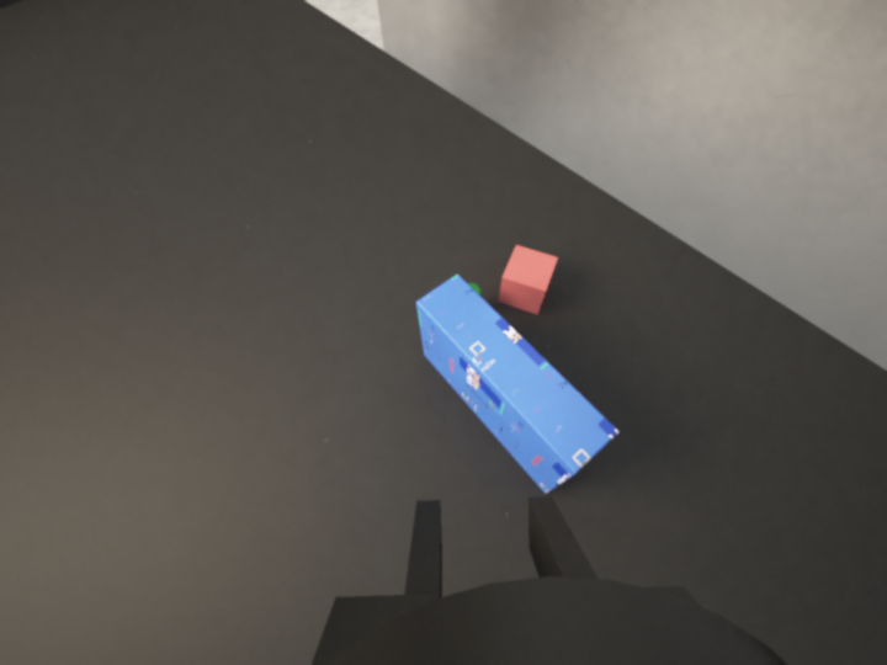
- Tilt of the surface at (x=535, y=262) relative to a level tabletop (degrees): 0
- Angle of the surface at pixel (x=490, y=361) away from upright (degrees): 90
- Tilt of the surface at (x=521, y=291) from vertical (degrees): 1
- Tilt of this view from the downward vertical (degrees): 28
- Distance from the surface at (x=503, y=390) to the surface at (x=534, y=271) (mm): 132
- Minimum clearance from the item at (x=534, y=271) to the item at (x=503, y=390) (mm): 47
